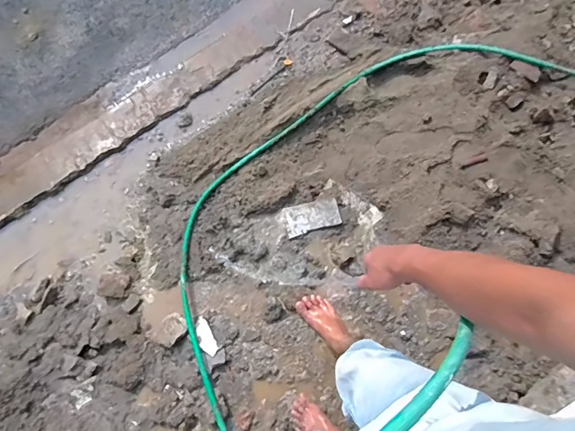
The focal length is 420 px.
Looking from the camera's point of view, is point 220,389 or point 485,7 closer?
point 220,389

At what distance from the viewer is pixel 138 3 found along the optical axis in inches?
69.92

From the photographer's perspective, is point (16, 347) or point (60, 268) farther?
point (60, 268)

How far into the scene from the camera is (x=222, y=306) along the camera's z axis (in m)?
1.42

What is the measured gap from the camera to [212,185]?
4.992 ft

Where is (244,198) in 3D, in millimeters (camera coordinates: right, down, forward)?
(-154, -60, 1487)

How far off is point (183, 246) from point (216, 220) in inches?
5.73

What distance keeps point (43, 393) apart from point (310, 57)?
1556mm

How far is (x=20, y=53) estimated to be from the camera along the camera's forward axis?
170.6 centimetres

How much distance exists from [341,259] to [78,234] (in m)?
0.98

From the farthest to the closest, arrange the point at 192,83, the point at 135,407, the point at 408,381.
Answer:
1. the point at 192,83
2. the point at 135,407
3. the point at 408,381

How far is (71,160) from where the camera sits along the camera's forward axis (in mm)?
1585

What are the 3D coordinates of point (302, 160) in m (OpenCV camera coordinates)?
(0.054, -0.205, 1.582)

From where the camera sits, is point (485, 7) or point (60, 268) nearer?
point (60, 268)

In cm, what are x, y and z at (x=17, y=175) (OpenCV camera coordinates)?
(-103.5, -15.3, 157.3)

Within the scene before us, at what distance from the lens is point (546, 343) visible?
0.43 meters

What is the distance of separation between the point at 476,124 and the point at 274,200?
2.497 feet

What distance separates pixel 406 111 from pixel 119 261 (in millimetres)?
1173

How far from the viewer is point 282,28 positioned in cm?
174.9

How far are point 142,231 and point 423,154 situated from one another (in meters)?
1.04

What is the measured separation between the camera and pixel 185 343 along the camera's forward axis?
1.39 m

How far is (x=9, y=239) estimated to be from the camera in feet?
4.95

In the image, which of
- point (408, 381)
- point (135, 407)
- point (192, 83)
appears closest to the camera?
point (408, 381)
